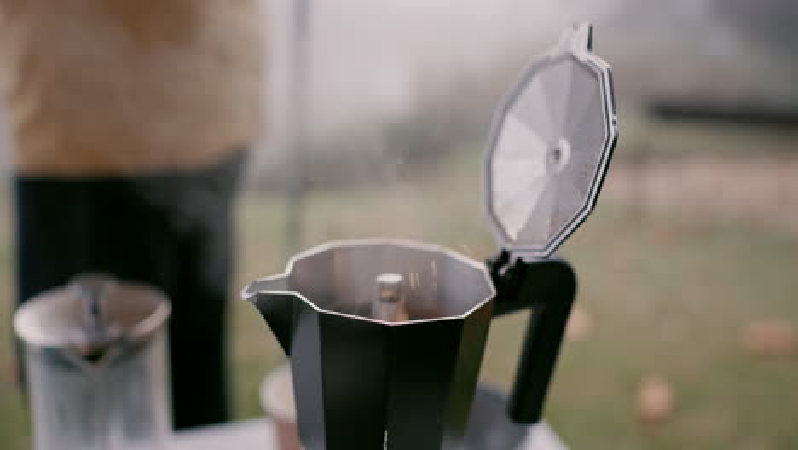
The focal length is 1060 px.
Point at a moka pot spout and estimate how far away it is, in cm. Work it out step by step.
Pixel: (275, 307)
Edges: (263, 278), (290, 353)
Size in the image = √((290 − 263)² + (353 − 278)²) = 80 px
Real size ≈ 3.5 cm
Depth = focal length × real size ÷ size in the image = 1060 × 3.5 ÷ 80 = 46.4 cm
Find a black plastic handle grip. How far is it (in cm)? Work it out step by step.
Pixel: (541, 326)
Edges: (532, 421), (536, 259)
Size in the image = √((536 − 532)² + (421 − 259)²) = 162 px
Real size ≈ 7.8 cm
Depth = focal length × real size ÷ size in the image = 1060 × 7.8 ÷ 162 = 51.0 cm
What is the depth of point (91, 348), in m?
0.580
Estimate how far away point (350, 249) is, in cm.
50.2
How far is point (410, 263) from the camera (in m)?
0.503
